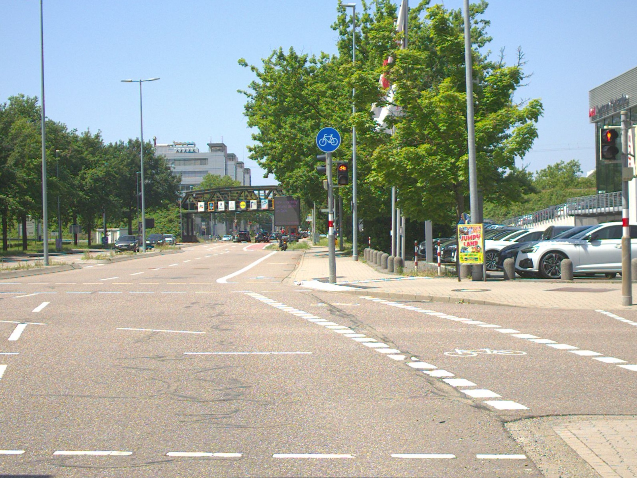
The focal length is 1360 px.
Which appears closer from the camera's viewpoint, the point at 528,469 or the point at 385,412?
the point at 528,469

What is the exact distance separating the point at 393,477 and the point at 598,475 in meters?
1.22

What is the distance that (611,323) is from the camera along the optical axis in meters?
19.1

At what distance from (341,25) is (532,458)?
5824 centimetres

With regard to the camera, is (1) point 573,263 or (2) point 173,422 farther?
(1) point 573,263

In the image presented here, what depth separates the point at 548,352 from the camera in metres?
14.9

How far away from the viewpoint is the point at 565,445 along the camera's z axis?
902cm

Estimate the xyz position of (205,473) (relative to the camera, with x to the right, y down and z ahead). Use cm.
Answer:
(-66, 137, 805)

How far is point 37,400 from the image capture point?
1116 cm

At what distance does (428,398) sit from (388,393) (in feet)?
1.62

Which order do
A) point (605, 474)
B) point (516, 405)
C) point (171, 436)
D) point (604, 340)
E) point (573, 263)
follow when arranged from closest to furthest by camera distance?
point (605, 474)
point (171, 436)
point (516, 405)
point (604, 340)
point (573, 263)

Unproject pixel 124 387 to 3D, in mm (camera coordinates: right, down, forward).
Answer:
(-1716, 1302, 12065)

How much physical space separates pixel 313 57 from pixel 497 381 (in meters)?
54.2

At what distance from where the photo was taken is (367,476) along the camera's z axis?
8.04 metres

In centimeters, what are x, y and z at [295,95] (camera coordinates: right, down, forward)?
(-114, -713, 6796)

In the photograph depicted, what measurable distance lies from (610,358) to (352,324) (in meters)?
5.24

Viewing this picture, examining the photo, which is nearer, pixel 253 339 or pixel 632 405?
pixel 632 405

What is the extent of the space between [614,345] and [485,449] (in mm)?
7270

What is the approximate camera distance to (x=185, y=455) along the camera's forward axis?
866cm

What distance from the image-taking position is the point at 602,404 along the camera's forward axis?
431 inches

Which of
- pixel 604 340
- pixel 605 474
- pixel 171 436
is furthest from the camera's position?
pixel 604 340

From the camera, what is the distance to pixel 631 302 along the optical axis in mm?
23750

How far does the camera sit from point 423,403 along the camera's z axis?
11.0m
